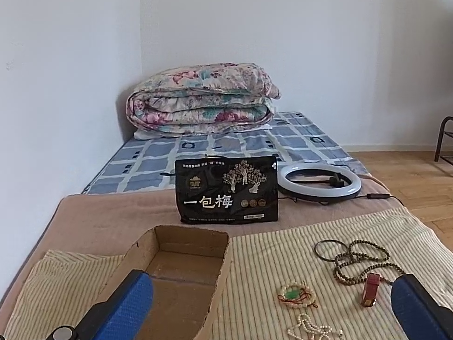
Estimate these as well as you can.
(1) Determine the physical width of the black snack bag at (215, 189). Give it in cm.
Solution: 15.1 centimeters
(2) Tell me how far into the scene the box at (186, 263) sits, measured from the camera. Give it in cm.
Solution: 52.7 centimeters
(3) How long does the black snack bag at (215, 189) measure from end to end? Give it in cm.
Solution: 23.4 centimeters
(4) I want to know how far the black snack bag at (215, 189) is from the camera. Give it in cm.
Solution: 65.0 centimeters
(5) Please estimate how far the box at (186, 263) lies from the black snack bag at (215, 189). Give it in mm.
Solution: 192 millimeters
